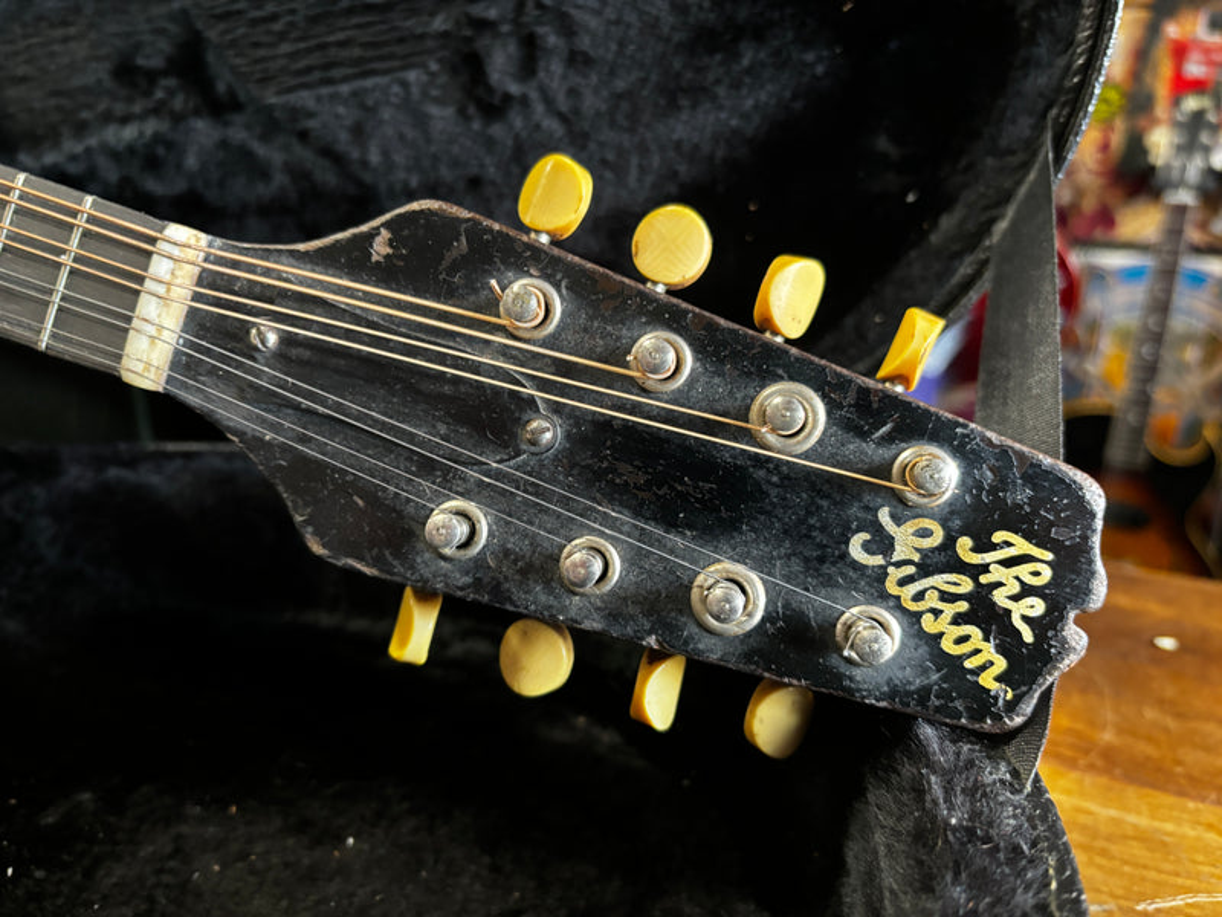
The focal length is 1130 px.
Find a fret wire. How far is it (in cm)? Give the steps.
Location: (64, 271)
Opposite edges: (40, 349), (90, 194)
Size in the image = √((90 − 40)² + (349 − 194)²) = 163 px
Real size ≈ 3.2 cm
Distance from the camera = focal length × real size / size in the image = 1130 × 3.2 / 163 = 22.2 cm
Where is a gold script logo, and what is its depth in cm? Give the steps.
Location: (958, 584)
Opposite edges: (857, 532), (1034, 638)
Size in the image = √((1034 − 857)² + (638 − 532)²) = 206 px
Real size ≈ 3.5 cm
Distance from the camera = focal length × real size / size in the image = 1130 × 3.5 / 206 = 19.2 cm
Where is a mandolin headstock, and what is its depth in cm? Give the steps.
Location: (640, 463)
Opposite edges: (190, 311), (1083, 639)
Size in the image = √((1083 − 190)² + (639 − 311)²) = 951 px
Real size ≈ 16.9 cm
Distance from the camera = focal length × real size / size in the image = 1130 × 16.9 / 951 = 20.1 cm
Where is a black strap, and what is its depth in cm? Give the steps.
Location: (1027, 369)
Opposite edges: (1027, 781), (1045, 149)
Size in the image = √((1045 − 1027)² + (781 − 149)²) = 632 px
Real size ≈ 12.8 cm
Distance from the camera = focal length × real size / size in the image = 1130 × 12.8 / 632 = 22.9 cm
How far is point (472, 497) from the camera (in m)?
0.208
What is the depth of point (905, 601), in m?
0.195
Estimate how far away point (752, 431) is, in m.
0.197
